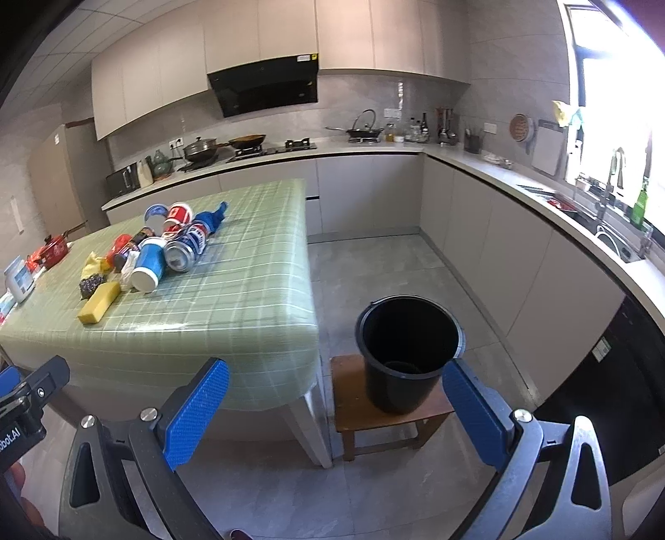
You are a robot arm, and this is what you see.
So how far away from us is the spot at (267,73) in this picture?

about 1.419 m

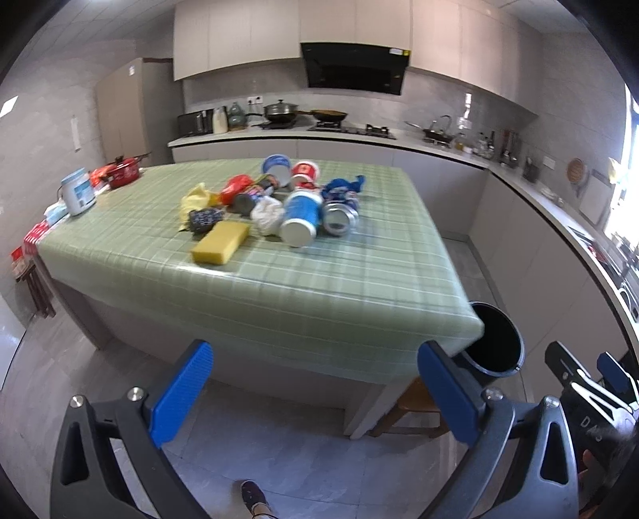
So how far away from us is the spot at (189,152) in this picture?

about 1.869 m

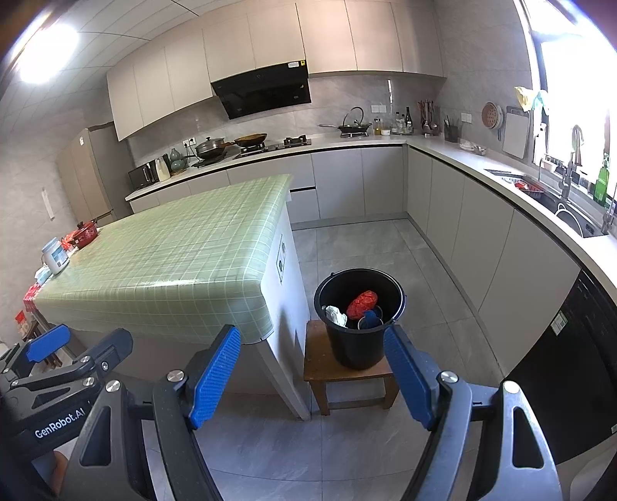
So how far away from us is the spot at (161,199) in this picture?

about 1.987 m

